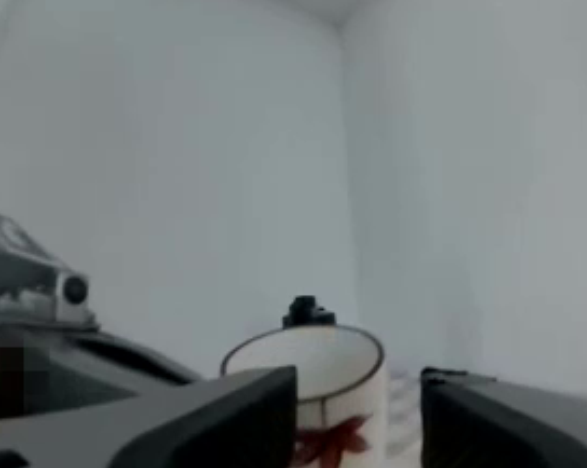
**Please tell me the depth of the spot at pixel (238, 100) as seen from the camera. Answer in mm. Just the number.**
822

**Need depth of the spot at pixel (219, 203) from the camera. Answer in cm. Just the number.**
76.0

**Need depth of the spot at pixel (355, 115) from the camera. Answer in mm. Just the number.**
950

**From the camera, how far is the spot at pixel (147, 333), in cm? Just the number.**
64.4

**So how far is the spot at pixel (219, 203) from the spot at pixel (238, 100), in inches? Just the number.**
11.3

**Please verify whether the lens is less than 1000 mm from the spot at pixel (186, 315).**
yes

